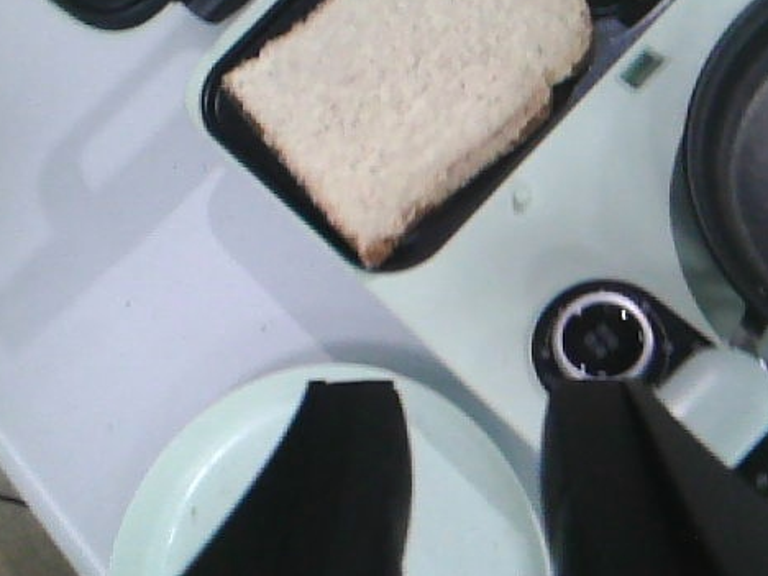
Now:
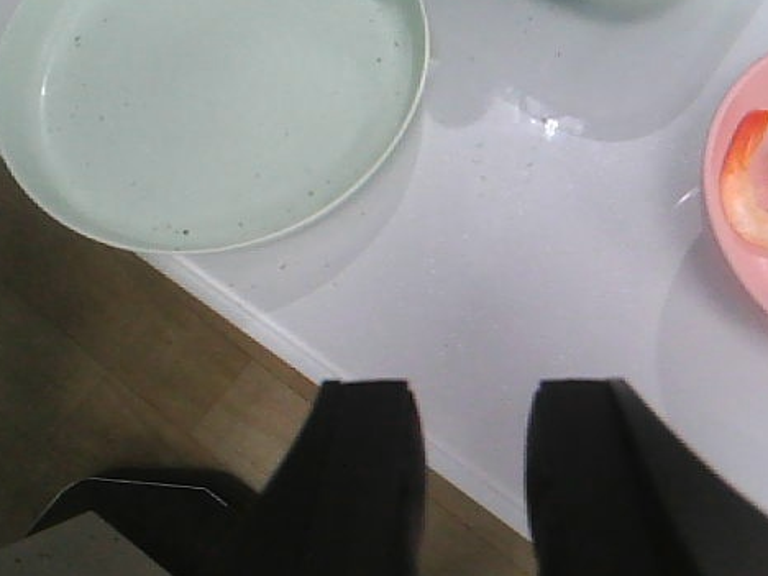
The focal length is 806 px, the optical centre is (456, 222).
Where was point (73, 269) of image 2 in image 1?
hidden
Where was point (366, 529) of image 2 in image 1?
on the gripper
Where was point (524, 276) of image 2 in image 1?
out of view
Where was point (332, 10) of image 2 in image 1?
[452, 530]
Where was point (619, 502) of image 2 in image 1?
on the gripper
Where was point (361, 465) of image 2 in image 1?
on the gripper
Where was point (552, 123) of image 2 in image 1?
out of view
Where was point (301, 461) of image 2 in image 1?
on the gripper
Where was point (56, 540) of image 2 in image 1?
out of view
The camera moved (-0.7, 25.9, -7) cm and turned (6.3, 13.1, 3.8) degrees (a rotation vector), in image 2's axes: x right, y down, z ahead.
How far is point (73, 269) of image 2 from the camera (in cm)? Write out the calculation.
Match in image 1: hidden, so can't triangulate
Estimated depth: about 116.7 cm
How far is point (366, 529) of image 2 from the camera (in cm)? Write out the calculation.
Match in image 1: it moves with the camera, so can't triangulate
Estimated depth: about 7.9 cm
